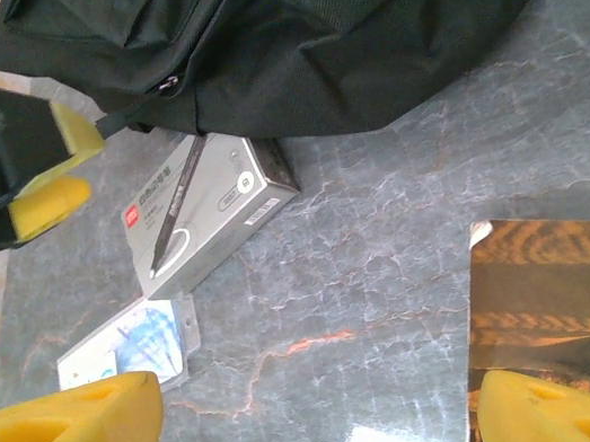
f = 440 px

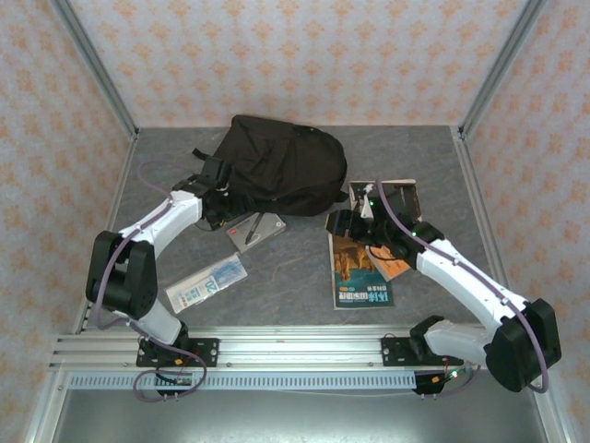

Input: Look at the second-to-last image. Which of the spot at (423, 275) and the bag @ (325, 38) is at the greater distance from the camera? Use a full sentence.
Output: Comparing the bag @ (325, 38) and the spot at (423, 275), the more distant object is the spot at (423, 275).
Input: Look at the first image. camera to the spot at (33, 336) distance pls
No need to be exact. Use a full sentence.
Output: The estimated depth of the spot at (33, 336) from the camera is 55 centimeters.
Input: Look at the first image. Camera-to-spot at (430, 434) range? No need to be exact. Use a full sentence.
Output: The camera's distance to the spot at (430, 434) comes out to 23 centimeters.
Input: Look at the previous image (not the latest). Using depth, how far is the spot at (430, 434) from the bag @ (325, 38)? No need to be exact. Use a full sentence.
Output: As the crow flies, the spot at (430, 434) to the bag @ (325, 38) is 21 centimeters.
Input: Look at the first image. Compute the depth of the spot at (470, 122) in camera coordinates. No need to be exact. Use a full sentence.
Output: The camera is separated from the spot at (470, 122) by 23 centimeters.
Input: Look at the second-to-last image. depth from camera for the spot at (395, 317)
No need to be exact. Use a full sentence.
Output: The camera sees the spot at (395, 317) at a depth of 25 centimeters.
